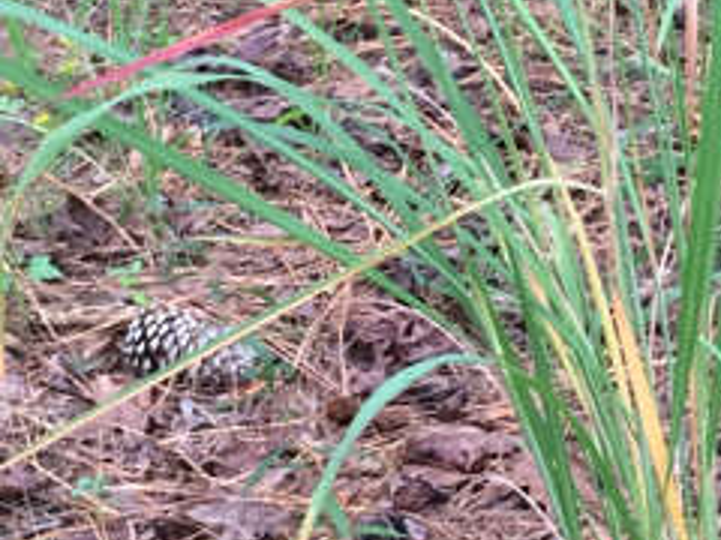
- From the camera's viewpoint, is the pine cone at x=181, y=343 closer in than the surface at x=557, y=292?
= No
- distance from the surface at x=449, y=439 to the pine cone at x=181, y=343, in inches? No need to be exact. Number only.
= 8
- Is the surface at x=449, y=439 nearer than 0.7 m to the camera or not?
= No
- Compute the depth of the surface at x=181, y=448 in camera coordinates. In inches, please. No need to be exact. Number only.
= 63
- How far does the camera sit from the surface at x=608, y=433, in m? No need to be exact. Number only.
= 1.22
